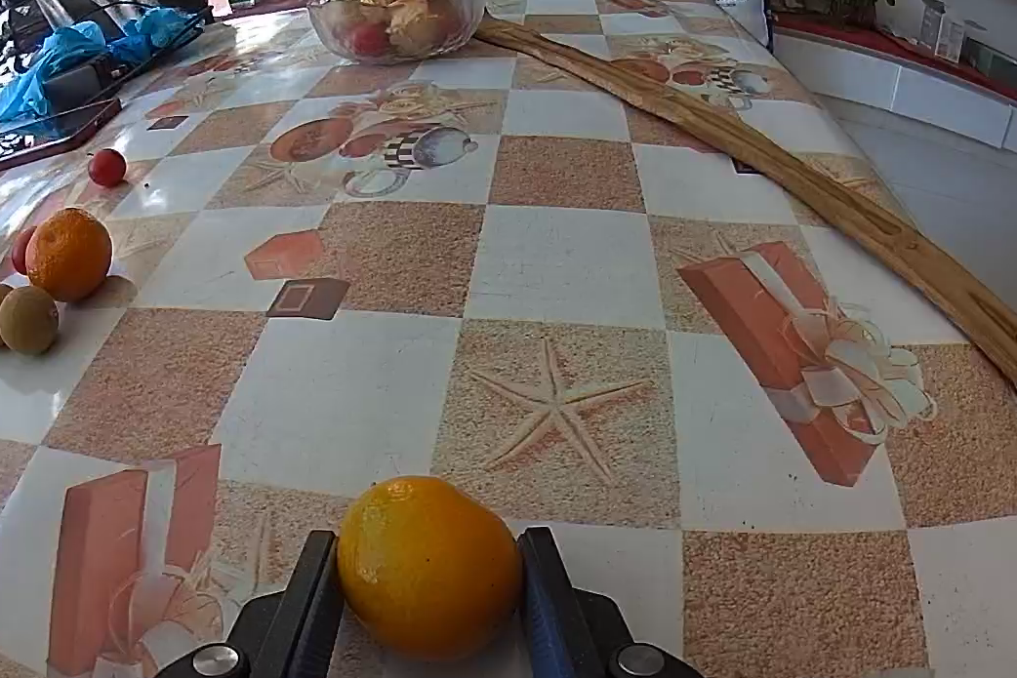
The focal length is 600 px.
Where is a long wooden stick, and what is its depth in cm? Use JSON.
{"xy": [903, 259], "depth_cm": 16.2}
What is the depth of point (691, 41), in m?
0.347
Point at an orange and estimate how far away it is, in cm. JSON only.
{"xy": [426, 563], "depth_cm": 10.0}
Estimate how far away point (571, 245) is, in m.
0.199
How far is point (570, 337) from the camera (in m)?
0.171
